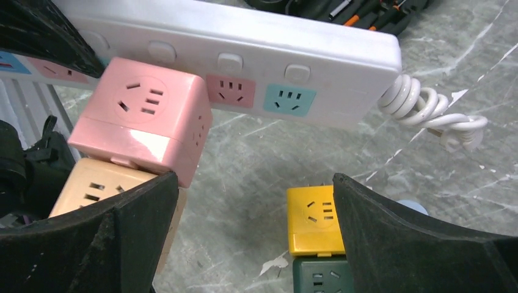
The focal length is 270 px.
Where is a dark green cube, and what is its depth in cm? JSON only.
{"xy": [322, 276], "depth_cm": 22.0}
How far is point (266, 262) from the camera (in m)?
0.285
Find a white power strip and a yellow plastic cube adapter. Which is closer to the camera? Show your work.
White power strip: pixel (294, 68), depth ≈ 16.1 cm
Yellow plastic cube adapter: pixel (313, 227), depth ≈ 23.0 cm
Compare the depths: 16.1 < 23.0
Answer: white power strip
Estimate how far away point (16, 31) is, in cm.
14.3
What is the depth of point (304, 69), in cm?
16.0
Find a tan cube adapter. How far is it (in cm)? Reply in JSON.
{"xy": [99, 179], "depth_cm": 14.4}
